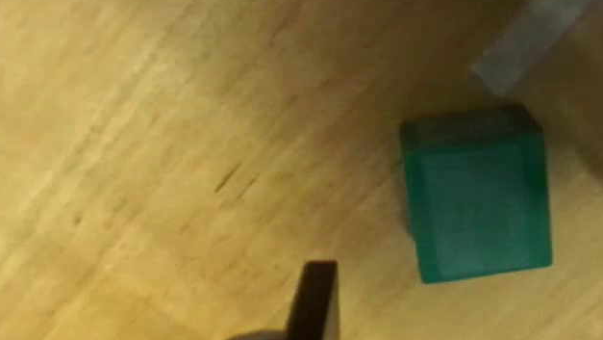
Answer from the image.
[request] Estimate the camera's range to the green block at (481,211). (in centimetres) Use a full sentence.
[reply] The green block at (481,211) appears at a camera distance of 18.2 centimetres.
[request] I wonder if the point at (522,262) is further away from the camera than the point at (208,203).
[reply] no
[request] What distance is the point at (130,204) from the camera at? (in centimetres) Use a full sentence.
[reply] The point at (130,204) is at a depth of 22.2 centimetres.
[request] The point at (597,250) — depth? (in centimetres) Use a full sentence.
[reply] The point at (597,250) sits 21.2 centimetres from the camera.
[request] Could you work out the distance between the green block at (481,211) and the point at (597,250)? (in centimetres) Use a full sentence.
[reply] Taking depth into account, the green block at (481,211) and the point at (597,250) are 5.7 centimetres apart.
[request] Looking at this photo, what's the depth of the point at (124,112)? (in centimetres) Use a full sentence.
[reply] From the viewpoint of this photo, the point at (124,112) is 21.2 centimetres away.
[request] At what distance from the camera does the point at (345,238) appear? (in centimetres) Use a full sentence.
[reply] The depth of the point at (345,238) is 21.9 centimetres.
